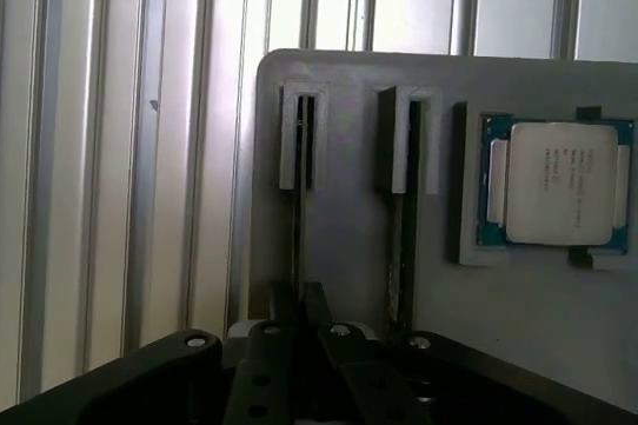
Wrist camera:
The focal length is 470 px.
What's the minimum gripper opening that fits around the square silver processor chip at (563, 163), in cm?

I'd estimate 3.8 centimetres.

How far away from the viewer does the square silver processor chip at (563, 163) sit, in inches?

That's 6.2 inches.

